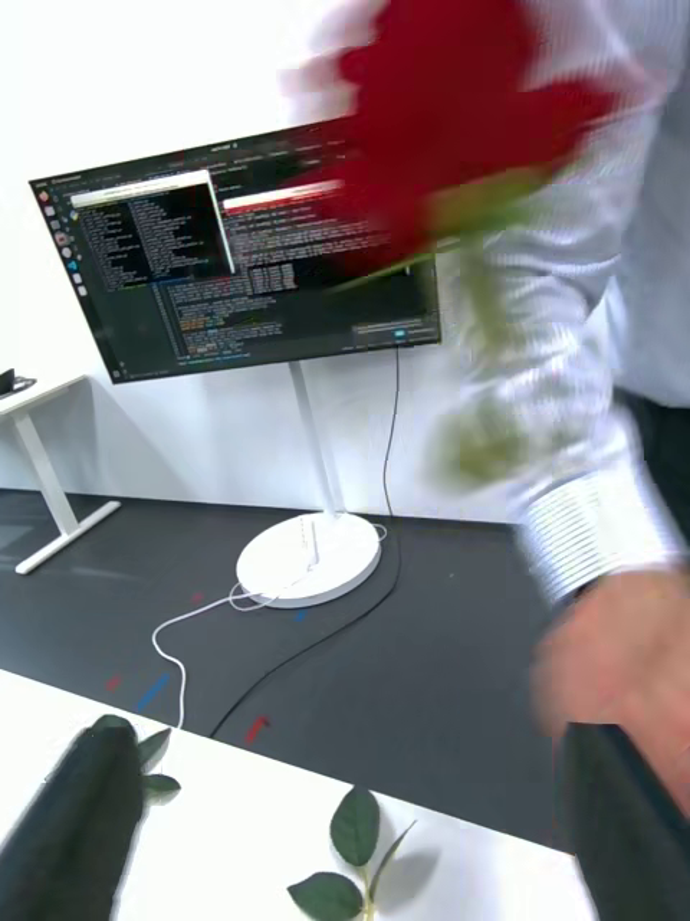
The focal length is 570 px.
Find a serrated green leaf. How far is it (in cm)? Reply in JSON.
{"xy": [319, 897], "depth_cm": 41.4}
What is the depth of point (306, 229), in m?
1.573
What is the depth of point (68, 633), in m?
2.008
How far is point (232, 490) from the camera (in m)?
2.545
